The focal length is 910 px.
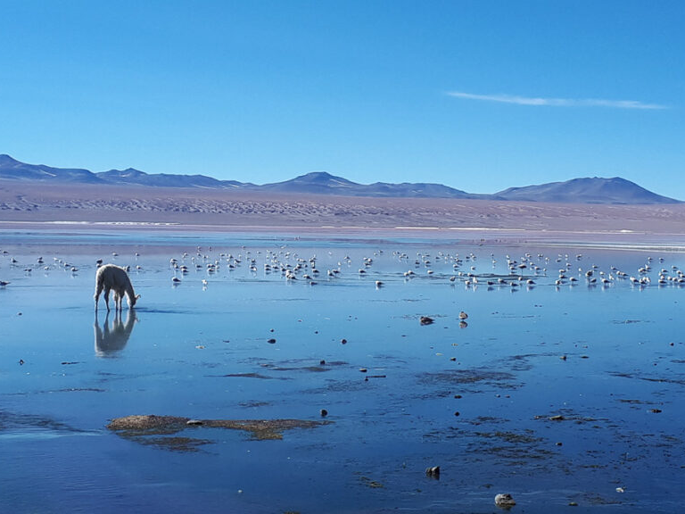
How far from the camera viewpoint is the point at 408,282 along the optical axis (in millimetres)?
25243

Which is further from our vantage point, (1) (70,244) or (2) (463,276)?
(1) (70,244)

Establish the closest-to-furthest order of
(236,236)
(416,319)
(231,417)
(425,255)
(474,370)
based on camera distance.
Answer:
(231,417)
(474,370)
(416,319)
(425,255)
(236,236)

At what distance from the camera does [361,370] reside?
39.4 ft

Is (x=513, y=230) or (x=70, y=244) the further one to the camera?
(x=513, y=230)

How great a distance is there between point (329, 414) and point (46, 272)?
1902 centimetres

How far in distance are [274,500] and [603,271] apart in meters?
24.7

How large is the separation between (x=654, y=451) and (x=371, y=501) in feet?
9.71

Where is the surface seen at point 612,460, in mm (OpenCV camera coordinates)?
(2405, 1809, 8082)

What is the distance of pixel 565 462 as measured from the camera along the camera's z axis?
7969 millimetres

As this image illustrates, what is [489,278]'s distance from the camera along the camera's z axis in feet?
87.1

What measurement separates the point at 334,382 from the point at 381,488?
400 cm

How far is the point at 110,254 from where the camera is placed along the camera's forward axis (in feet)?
118

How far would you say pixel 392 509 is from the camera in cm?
682

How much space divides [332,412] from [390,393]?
1.18m

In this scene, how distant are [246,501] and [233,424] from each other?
7.21ft

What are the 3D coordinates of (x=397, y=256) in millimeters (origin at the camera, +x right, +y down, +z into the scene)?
(2233, -18, 37111)

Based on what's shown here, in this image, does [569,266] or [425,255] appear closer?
[569,266]

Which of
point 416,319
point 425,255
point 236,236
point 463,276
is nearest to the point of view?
point 416,319

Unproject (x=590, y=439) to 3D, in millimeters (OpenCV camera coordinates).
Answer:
(2377, 1752, 8716)

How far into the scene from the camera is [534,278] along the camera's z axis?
87.6 feet

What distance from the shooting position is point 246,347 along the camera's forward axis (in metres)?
13.8

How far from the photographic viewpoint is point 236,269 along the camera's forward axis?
1158 inches
